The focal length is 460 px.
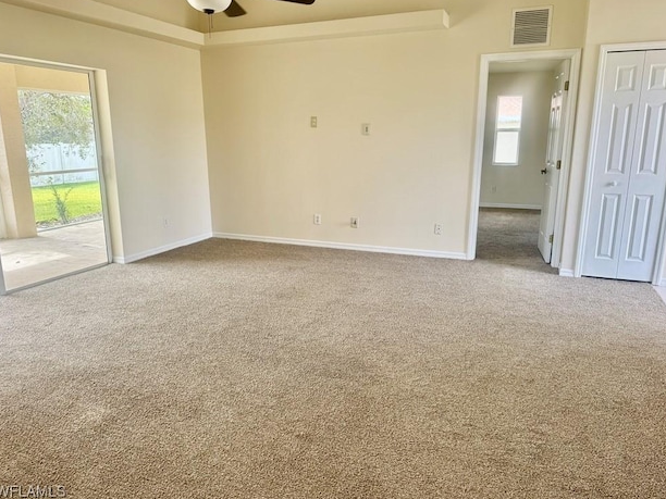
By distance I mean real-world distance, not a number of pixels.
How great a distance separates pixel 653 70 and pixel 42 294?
18.9 ft

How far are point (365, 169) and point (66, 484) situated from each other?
4361 millimetres

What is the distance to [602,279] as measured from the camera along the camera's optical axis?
178 inches

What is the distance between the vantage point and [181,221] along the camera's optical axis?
598cm

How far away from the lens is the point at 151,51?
17.1 feet

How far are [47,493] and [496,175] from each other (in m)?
8.74

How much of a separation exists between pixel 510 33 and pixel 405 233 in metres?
2.36

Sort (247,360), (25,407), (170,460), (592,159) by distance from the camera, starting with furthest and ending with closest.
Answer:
(592,159) → (247,360) → (25,407) → (170,460)

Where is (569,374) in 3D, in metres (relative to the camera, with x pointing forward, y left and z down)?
(2.76, -1.40, 0.74)

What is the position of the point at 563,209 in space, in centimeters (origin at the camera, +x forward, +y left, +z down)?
(472, -234, -41)

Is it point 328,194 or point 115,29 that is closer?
point 115,29

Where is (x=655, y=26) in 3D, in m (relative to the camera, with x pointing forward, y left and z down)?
(3.97, -2.77, -1.91)

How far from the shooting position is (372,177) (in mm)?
5519

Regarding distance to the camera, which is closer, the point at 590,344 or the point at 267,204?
the point at 590,344

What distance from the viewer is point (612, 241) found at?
4.46m

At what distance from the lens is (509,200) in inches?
356

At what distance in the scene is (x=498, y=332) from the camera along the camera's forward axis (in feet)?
11.0

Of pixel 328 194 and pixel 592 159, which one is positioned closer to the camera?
pixel 592 159

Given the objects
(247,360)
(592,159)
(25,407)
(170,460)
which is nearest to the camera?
(170,460)

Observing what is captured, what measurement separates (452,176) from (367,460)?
379 cm

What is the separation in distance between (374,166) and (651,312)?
308 cm

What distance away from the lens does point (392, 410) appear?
95.4 inches

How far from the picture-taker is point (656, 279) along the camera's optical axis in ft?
14.4
